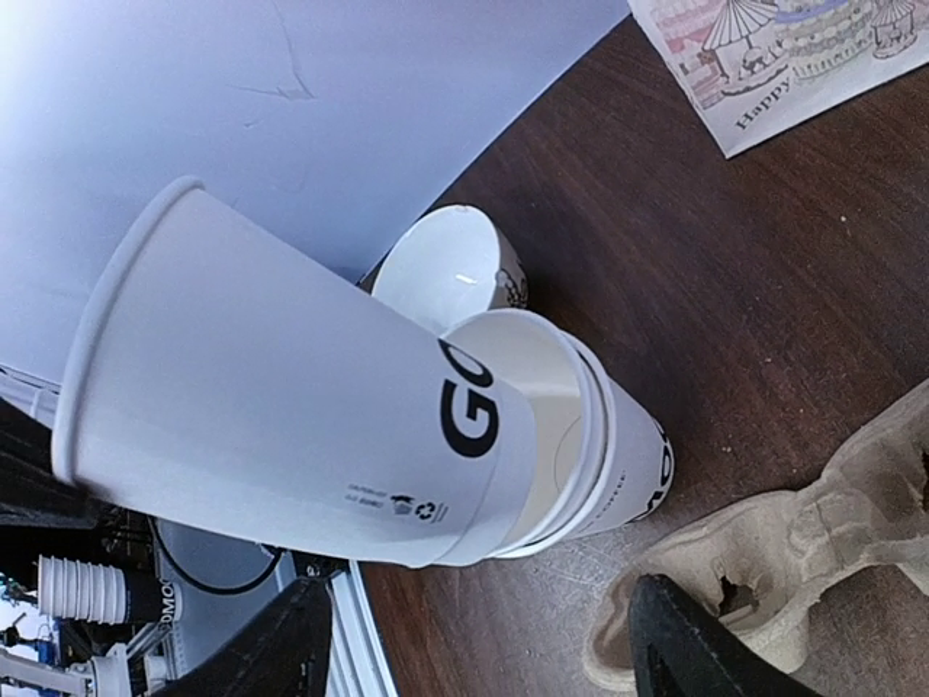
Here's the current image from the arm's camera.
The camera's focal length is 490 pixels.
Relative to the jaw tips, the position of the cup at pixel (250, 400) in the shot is higher.
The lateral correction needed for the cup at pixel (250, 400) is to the left.
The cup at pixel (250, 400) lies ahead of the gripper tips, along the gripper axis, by 0.01 m.
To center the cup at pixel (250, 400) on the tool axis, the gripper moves 0.04 m to the left and 0.04 m up.
